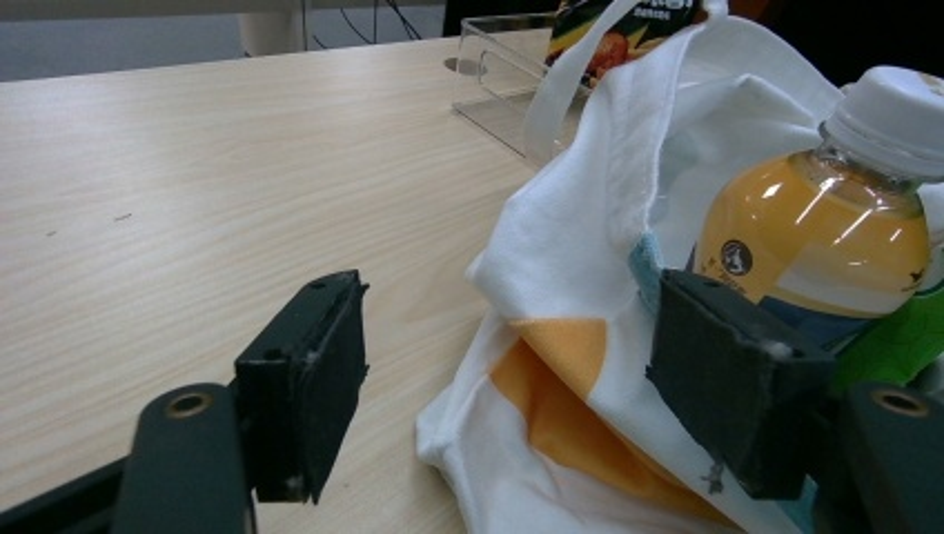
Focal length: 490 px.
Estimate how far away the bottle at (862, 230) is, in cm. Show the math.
Physical size ~ 4.9 cm
Endpoints: (799, 152), (912, 292)
Apparent size = sqrt((912 - 799)**2 + (292 - 152)**2) = 180 px
Distance from the camera = focal length * physical size / apparent size = 490 * 4.9 / 180 = 13.3 cm
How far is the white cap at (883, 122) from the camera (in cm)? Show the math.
Physical size ~ 2.6 cm
Endpoints: (883, 67), (883, 167)
Apparent size = 167 - 67 = 100 px
Distance from the camera = focal length * physical size / apparent size = 490 * 2.6 / 100 = 12.7 cm
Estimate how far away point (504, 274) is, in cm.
18.0
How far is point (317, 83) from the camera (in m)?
0.447
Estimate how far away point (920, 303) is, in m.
0.151
